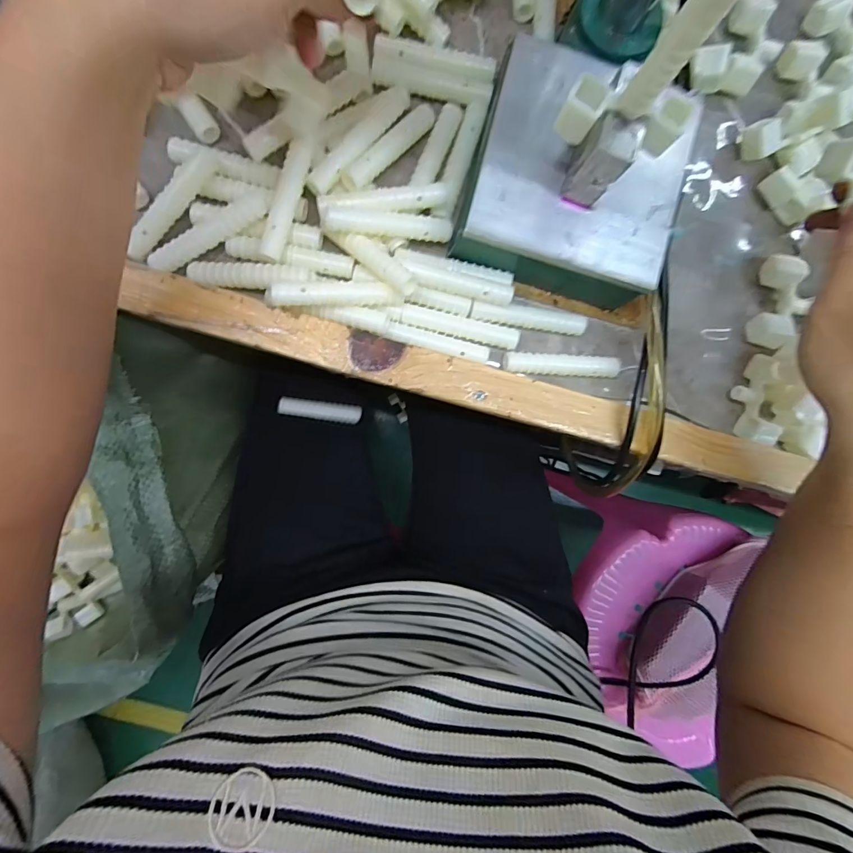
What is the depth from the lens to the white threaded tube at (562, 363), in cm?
29.6
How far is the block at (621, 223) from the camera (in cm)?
25.4
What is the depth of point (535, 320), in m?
0.285
